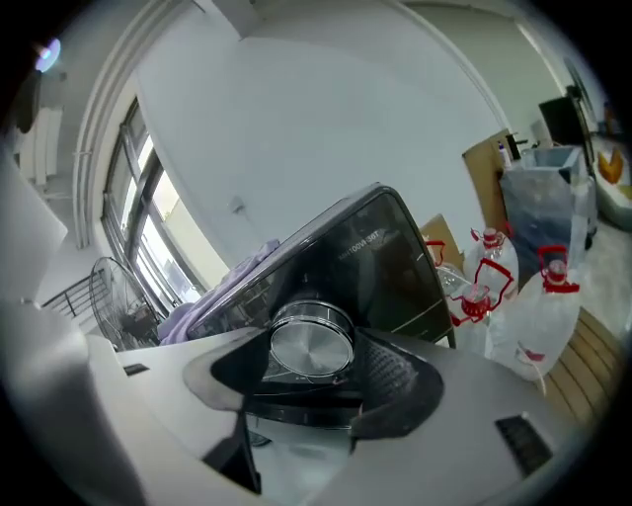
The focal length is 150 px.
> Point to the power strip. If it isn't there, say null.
null
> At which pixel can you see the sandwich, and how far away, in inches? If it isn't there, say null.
null
